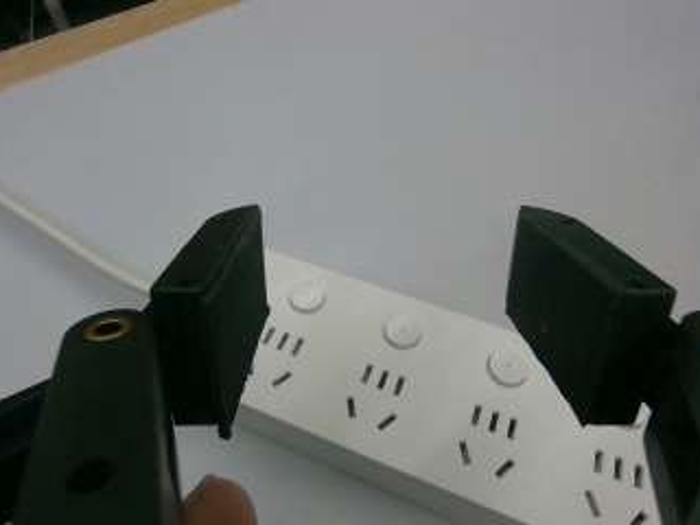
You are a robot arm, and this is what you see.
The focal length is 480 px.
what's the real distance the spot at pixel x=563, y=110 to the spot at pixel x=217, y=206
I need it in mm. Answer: 243 millimetres
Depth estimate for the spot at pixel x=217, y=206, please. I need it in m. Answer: 0.279 metres
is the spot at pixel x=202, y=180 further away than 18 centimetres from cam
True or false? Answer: true
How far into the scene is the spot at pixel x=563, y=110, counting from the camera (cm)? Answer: 32.9 centimetres
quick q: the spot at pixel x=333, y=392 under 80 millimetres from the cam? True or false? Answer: false
